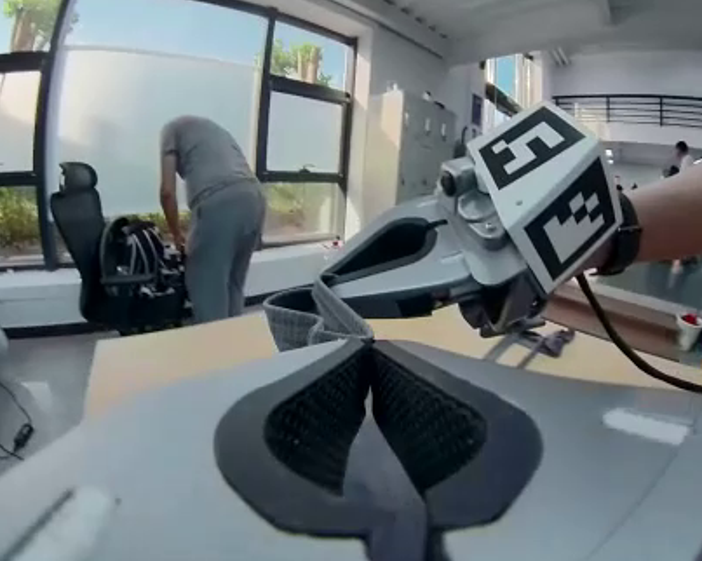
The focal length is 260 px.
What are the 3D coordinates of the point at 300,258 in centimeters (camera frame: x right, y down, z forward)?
(-43.1, -17.8, 223.0)

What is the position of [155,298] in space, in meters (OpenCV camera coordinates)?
(-0.972, 0.134, 1.186)

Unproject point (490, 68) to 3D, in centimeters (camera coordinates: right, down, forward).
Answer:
(255.4, -369.1, 334.4)

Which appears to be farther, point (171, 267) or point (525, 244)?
point (171, 267)

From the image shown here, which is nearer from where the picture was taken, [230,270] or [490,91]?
[230,270]

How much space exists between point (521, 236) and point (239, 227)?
3.827 feet

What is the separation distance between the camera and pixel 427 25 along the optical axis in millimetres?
1883

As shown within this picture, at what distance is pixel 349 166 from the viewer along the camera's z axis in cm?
242.0

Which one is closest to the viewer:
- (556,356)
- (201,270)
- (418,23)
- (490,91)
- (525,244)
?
(525,244)

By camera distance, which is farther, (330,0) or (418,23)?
(418,23)

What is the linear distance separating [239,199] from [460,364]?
1.149 m

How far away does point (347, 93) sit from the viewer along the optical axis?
7.024 feet

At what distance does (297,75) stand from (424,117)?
4.001 ft

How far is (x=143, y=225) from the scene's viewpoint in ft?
3.702

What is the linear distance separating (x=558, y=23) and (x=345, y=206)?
9.179 ft

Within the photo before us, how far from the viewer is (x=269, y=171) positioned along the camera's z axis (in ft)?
6.779

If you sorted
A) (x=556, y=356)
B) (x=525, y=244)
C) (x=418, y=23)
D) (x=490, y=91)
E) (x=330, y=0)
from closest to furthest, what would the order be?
(x=525, y=244) < (x=556, y=356) < (x=330, y=0) < (x=418, y=23) < (x=490, y=91)

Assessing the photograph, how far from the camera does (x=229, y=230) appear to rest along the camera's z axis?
3.547ft

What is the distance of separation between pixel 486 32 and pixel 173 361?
3.573 m

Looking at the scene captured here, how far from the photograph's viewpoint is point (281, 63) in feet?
5.636

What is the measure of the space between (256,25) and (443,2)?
174.7 cm

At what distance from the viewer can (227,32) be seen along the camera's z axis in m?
1.382

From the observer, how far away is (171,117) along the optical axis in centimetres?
148.3
